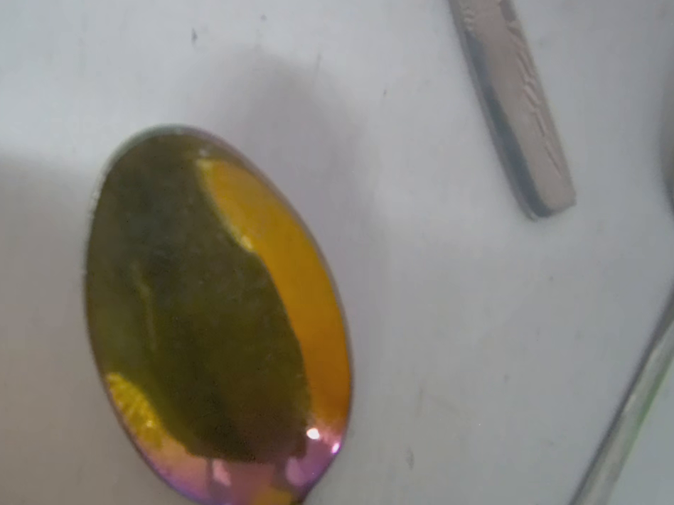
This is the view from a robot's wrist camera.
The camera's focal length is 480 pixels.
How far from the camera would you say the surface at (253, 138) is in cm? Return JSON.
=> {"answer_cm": 9.3}
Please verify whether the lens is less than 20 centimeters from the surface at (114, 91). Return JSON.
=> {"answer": true}
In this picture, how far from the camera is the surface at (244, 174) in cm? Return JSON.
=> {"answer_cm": 7.7}
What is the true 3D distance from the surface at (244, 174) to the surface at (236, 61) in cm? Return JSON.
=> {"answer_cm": 2.8}
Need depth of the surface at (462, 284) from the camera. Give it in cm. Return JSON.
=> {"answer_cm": 10.1}
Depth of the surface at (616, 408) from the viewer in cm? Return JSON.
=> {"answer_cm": 10.7}
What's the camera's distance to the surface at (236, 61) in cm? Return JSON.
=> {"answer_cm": 9.3}
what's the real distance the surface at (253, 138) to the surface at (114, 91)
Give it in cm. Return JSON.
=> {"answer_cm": 2.8}
